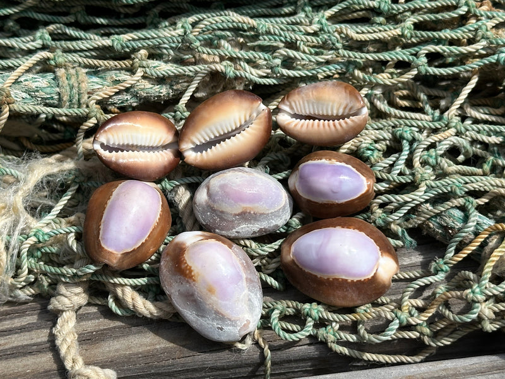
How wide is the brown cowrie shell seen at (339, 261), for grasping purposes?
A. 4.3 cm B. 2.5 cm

B. 2.5 cm

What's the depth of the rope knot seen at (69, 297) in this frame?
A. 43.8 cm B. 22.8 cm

B. 22.8 cm

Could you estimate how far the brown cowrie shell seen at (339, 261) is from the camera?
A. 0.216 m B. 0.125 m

A. 0.216 m

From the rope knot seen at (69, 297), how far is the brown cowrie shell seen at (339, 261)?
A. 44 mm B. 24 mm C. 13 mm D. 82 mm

D. 82 mm

